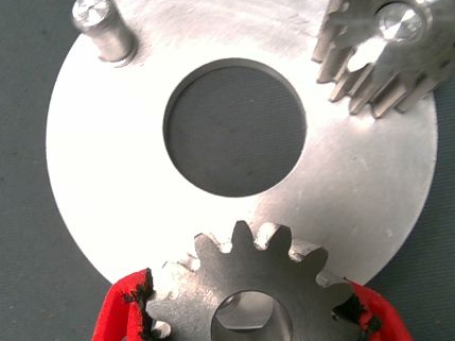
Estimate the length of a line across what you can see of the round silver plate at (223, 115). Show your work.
Real size ≈ 13.0 cm
Edges: (49, 115), (435, 116)
Size in pixels = √((435 − 49)² + (116 − 115)²) = 386 px
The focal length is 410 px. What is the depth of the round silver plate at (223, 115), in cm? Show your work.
Depth = focal length × real size / size in pixels = 410 × 13.0 / 386 = 13.8 cm
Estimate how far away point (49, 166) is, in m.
0.142
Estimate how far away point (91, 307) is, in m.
0.141
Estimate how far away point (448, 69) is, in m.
0.114
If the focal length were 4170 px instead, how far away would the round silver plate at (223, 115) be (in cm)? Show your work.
Depth = focal length × real size / size in pixels = 4170 × 13.0 / 386 = 140.4 cm
